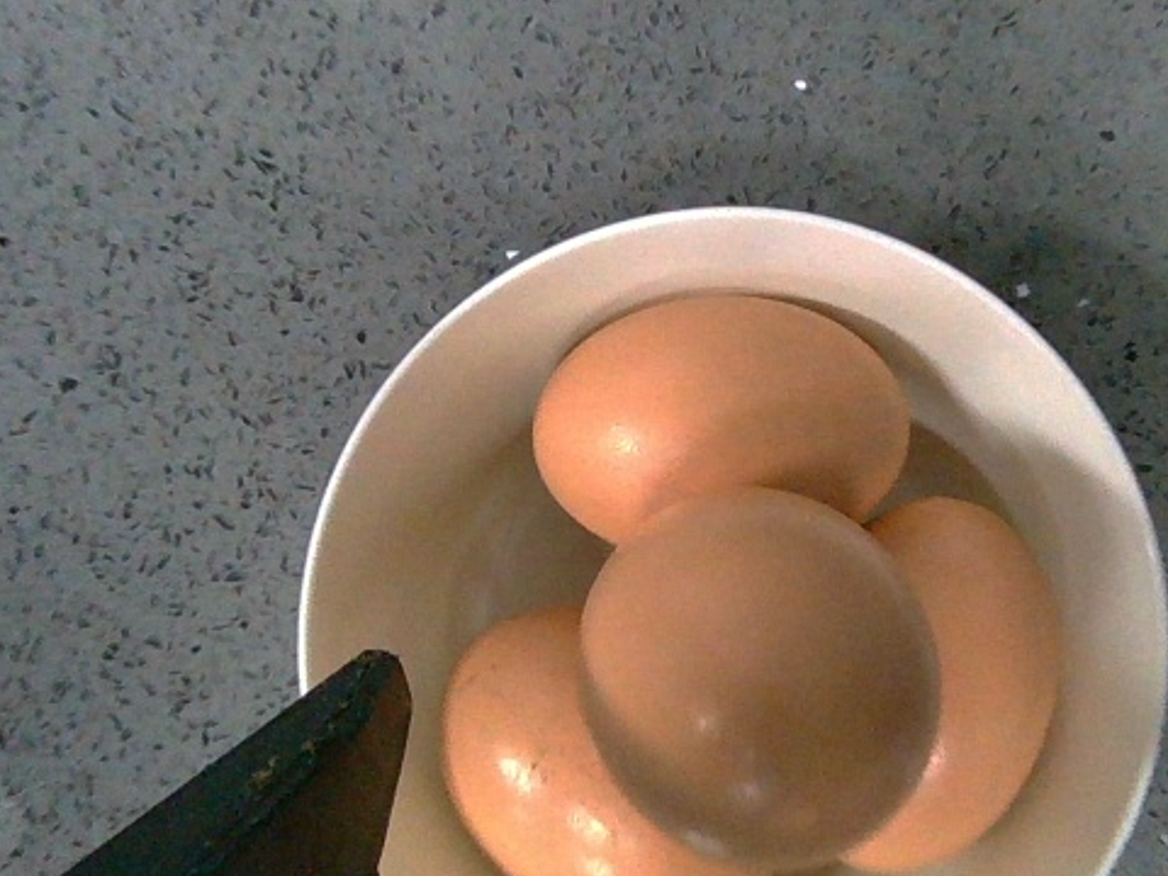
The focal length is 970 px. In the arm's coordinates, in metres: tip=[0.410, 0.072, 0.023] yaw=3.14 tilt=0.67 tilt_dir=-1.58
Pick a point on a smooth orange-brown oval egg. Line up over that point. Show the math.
Smooth orange-brown oval egg: pixel (979, 582)
Where the gripper would land: (783, 684)
Offset right in the image ≈ 0.030 m
Offset up in the image ≈ 0.012 m
Image right, in the arm's axes = (cos(yaw), sin(yaw)) = (cos(3.14), sin(3.14)) = (-1.000, 0.002)
Image up, in the arm's axes = (-sin(yaw), cos(yaw)) = (-0.002, -1.000)
Move = offset right × image right + offset up × image up = 0.030 × (-1.000, 0.002) + 0.012 × (-0.002, -1.000) = (-0.030, -0.012) m
Goal = tip + move = (0.410, 0.072) + (-0.030, -0.012) = (0.380, 0.060) m
Length of the move = √((-0.030)² + (-0.012)²) = 0.032 m
Lined up already (within 0.02 m)? 0.032 ≥ 0.02, so no
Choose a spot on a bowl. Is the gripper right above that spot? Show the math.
Bowl: pixel (444, 538)
Where the gripper would land: (783, 684)
Offset right in the image ≈ -0.050 m
Offset up in the image ≈ 0.018 m
Image right, in the arm's axes = (cos(yaw), sin(yaw)) = (cos(3.14), sin(3.14)) = (-1.000, 0.002)
Image up, in the arm's axes = (-sin(yaw), cos(yaw)) = (-0.002, -1.000)
Move = offset right × image right + offset up × image up = -0.050 × (-1.000, 0.002) + 0.018 × (-0.002, -1.000) = (0.050, -0.018) m
Goal = tip + move = (0.410, 0.072) + (0.050, -0.018) = (0.460, 0.054) m
Length of the move = √(0.050² + (-0.018)²) = 0.053 m
Lined up (within 0.02 m)? 0.053 ≥ 0.02, so no
